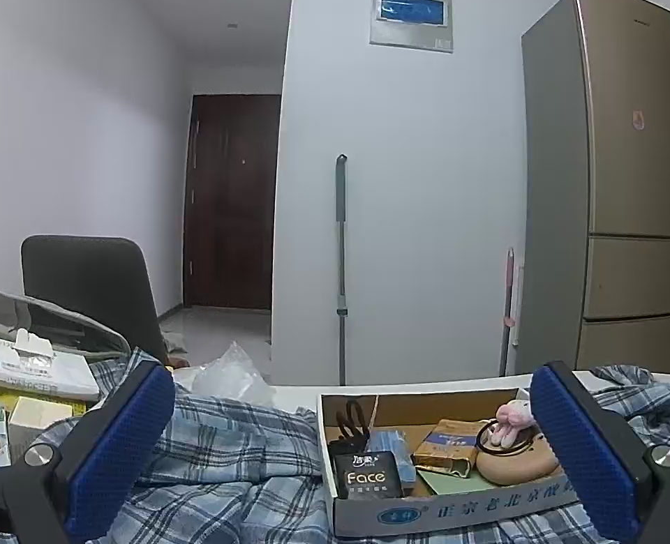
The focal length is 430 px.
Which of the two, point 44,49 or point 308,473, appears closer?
point 308,473

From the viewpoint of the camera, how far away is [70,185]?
6.679 feet

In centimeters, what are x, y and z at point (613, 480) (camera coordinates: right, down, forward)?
(5.8, 4.6, 6.9)

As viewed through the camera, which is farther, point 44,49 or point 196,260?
point 196,260

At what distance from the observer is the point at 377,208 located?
1503 millimetres

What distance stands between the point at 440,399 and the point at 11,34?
206.5 centimetres

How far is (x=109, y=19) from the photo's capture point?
2.063 metres

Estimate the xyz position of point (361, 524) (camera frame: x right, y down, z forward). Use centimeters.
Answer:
(1.7, 18.0, 26.5)

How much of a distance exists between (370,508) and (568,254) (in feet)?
3.832

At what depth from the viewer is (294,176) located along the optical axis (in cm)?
148.6

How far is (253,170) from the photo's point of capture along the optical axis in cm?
403.2

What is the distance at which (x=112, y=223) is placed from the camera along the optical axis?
261.3cm

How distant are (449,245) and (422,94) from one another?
1.869ft

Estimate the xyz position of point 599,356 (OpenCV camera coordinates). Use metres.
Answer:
(0.775, 0.263, 1.076)

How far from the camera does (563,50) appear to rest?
1095 mm

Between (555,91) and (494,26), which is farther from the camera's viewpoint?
(494,26)

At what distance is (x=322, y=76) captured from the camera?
144.7 cm

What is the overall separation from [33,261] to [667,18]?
6.701ft

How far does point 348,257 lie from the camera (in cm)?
151.6

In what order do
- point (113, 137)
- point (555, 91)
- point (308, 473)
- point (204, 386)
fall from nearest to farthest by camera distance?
1. point (308, 473)
2. point (204, 386)
3. point (555, 91)
4. point (113, 137)

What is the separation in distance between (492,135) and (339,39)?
0.682 meters

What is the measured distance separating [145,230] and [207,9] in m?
1.767

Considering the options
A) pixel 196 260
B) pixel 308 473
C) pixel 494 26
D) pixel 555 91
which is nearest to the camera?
pixel 308 473
